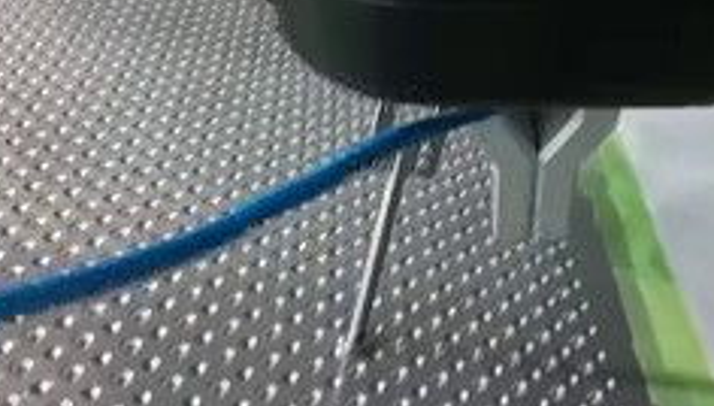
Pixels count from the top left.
**Question:** Can you tell how far the point at 491,395 is from the camera in millimetres?
**Answer:** 437

**Question:** Any idea how far the point at 397,262 is from the point at 71,398 in millimetres?
**Answer:** 187

**Question:** Need to know the nearer one: the point at 183,89 or the point at 71,398.
**Answer:** point at 71,398

**Question:** Which object has the greater depth, the point at 273,234 or the point at 633,189?
**Answer:** point at 633,189

**Question:** Identify the one closer to the camera: the point at 349,359 or the point at 397,262.
**Answer:** point at 349,359

**Question:** I need the actual distance from the point at 349,359 to the point at 633,189, not the on-screen one. In millimetres, please.
**Answer:** 291

**Question:** Estimate how far the point at 183,89 lies from the point at 491,395 in the physical scene. In millimetres, please.
**Answer:** 310

